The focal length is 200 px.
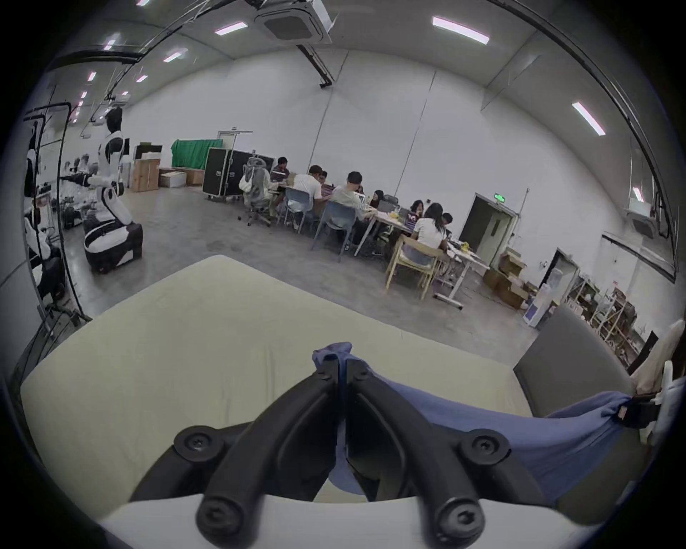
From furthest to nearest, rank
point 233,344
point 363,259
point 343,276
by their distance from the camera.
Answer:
point 363,259 > point 343,276 > point 233,344

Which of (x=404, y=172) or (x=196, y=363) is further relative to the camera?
(x=404, y=172)

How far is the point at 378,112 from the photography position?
3.90 meters

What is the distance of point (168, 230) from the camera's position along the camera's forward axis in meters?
2.23

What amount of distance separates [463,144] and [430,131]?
893 mm

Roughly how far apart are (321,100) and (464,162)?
3.96 m

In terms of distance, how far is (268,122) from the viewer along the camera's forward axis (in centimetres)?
440.1

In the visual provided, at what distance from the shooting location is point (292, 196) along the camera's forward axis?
2.89m

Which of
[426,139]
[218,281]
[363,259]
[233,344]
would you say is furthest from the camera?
[426,139]

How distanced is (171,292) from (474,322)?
3.29 m

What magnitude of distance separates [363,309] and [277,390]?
1.56m

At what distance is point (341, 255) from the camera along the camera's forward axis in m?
3.04

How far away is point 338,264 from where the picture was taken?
284.9 centimetres

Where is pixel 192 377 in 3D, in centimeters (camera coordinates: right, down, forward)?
(-44.1, 29.8, 43.4)

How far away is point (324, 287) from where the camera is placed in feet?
7.10

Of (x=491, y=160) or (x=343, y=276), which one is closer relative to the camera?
(x=343, y=276)

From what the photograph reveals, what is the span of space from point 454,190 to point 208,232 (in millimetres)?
5242

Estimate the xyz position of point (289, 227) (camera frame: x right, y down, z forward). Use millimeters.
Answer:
(-1019, -896, 3662)

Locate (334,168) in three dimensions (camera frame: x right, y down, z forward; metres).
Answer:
(-0.226, -2.705, 4.682)

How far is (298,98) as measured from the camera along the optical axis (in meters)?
4.02

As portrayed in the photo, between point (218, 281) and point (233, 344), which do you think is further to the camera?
point (218, 281)

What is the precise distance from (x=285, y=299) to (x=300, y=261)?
5.557 feet

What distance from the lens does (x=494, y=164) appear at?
374.4cm
